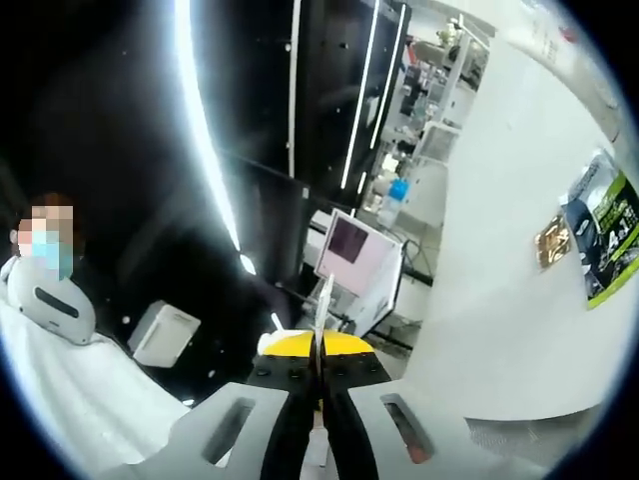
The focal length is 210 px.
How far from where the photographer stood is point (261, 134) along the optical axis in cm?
248.6

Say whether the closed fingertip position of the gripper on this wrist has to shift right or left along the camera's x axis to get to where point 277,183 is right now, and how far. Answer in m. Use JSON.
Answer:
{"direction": "left", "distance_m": 0.124}

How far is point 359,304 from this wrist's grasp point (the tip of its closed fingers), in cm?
70.3

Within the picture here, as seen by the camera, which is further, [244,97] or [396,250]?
[244,97]

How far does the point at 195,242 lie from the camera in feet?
7.653

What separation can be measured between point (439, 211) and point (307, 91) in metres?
2.604

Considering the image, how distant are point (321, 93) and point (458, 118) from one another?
2.275 meters

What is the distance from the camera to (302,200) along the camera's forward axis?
0.571 metres

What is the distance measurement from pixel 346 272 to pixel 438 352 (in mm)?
508

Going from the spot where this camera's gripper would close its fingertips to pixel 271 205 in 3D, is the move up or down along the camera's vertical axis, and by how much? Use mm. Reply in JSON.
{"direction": "up", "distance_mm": 166}

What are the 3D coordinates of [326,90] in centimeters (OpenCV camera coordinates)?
(17.5, -257.4, 298.4)

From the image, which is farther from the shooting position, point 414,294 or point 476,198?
point 414,294

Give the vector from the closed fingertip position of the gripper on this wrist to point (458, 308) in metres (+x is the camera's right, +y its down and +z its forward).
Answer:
(0.278, 0.084, 0.217)

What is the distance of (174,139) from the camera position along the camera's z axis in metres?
1.518

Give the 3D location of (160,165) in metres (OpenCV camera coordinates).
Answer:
(-1.490, -0.710, 1.517)

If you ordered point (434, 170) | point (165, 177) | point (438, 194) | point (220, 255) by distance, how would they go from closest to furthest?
1. point (165, 177)
2. point (434, 170)
3. point (438, 194)
4. point (220, 255)

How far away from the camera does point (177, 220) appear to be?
197.1 centimetres

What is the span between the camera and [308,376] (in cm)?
6.7

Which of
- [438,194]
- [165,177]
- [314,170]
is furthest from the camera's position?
[314,170]

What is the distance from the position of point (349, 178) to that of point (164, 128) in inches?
170.00

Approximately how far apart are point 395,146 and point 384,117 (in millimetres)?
733

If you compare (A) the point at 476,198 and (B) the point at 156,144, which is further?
(B) the point at 156,144

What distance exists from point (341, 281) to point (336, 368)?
2.589 ft

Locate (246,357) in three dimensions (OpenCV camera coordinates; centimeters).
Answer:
(-156.6, 259.9, 399.1)

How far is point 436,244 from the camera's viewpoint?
2579 millimetres

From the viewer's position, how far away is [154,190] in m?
1.568

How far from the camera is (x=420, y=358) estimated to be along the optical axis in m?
0.384
